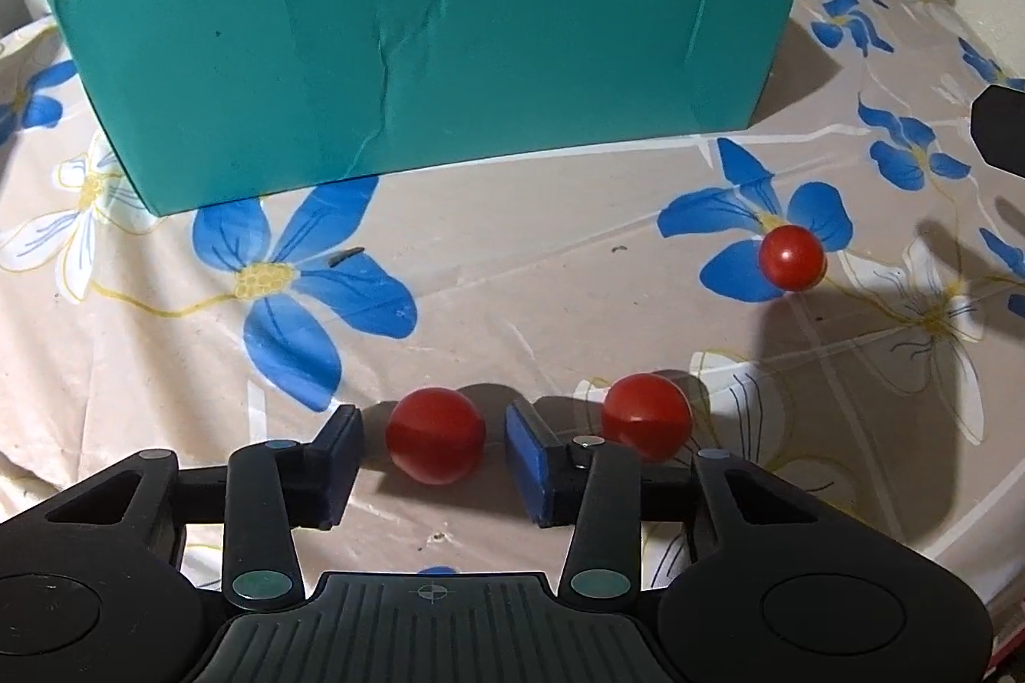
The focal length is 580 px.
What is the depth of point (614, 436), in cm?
15.3
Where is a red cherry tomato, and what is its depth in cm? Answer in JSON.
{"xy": [435, 435], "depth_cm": 13.5}
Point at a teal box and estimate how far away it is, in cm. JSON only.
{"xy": [430, 57], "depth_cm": 18.8}
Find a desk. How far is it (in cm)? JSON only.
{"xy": [545, 272], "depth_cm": 20.1}
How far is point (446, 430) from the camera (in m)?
0.14
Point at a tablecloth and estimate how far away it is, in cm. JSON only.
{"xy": [291, 280], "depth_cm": 20.2}
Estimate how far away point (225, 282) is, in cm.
20.2
